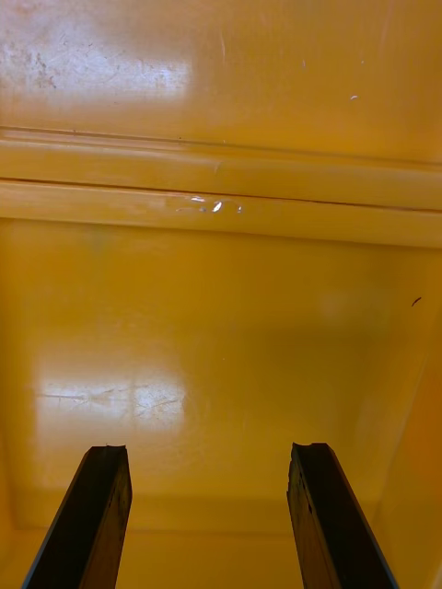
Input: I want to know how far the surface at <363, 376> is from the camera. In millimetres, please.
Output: The camera is 252 mm from the surface at <363, 376>.
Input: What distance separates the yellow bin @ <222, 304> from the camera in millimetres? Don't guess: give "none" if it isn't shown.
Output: It's about 231 mm away.
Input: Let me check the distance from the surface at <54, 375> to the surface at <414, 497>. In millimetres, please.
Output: 272 mm or so.
